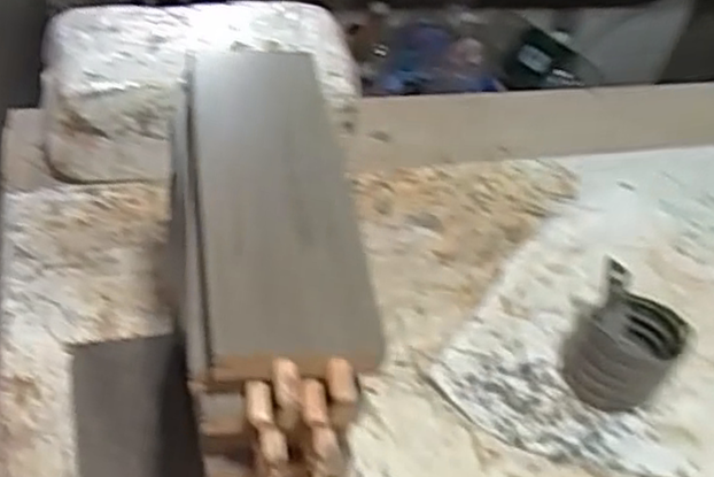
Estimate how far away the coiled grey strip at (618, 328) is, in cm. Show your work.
Opposite edges: (652, 299), (582, 402)
Actual size: about 8.5 cm
Size in pixels = sqrt((652 - 582)^2 + (402 - 299)^2) = 125 px
Focal length: about 810 px
Depth = focal length * actual size / size in pixels = 810 * 8.5 / 125 = 55.1 cm
